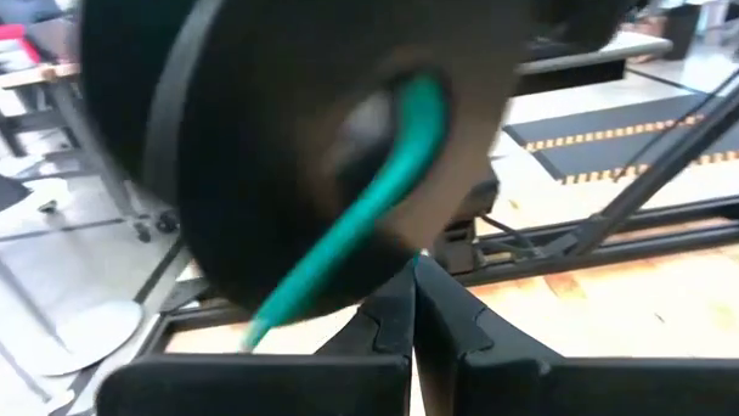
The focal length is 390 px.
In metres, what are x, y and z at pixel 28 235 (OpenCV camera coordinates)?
(-2.308, 0.185, 2.684)

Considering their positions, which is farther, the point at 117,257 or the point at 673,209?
the point at 117,257

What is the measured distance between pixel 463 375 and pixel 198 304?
0.512 meters

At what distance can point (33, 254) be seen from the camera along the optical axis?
7.943 ft

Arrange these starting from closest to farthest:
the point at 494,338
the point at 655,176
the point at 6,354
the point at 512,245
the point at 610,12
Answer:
the point at 494,338 < the point at 610,12 < the point at 655,176 < the point at 512,245 < the point at 6,354

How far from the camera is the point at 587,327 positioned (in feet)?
1.281

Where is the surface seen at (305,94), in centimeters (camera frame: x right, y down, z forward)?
(-0.8, -1.4, 4.9)

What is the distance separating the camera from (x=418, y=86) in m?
0.056

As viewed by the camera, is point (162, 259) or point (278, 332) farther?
point (162, 259)

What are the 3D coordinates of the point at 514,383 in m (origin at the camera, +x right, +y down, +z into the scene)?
(0.016, 0.020, 0.044)

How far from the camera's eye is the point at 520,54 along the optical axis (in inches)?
2.49

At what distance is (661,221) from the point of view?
0.487m

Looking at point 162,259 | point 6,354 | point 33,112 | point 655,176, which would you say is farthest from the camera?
point 33,112

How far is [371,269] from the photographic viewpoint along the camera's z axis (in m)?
0.071

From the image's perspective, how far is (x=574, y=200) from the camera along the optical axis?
0.586 m

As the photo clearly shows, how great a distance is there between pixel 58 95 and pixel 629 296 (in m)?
2.437

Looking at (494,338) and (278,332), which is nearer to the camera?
(494,338)

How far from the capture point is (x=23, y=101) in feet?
8.732

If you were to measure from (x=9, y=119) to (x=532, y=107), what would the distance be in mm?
3772

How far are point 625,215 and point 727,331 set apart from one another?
0.138m

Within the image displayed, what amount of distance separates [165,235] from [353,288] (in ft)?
8.475

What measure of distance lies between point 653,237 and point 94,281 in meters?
2.392

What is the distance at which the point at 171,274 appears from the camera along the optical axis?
6.484ft
